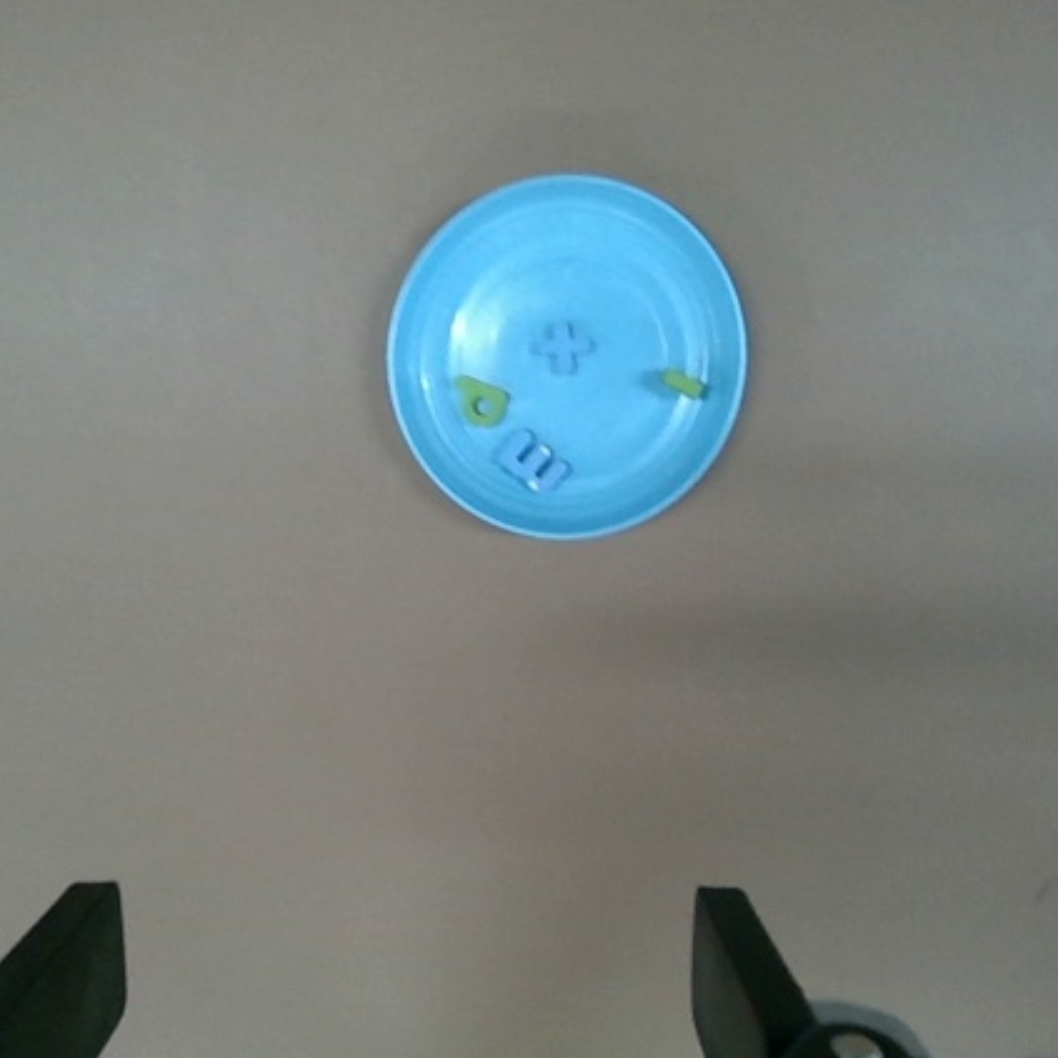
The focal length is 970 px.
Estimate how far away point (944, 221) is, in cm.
54.1
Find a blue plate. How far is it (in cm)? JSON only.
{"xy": [569, 346], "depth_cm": 55.8}
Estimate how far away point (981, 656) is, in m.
0.591
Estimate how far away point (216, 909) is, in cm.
65.2
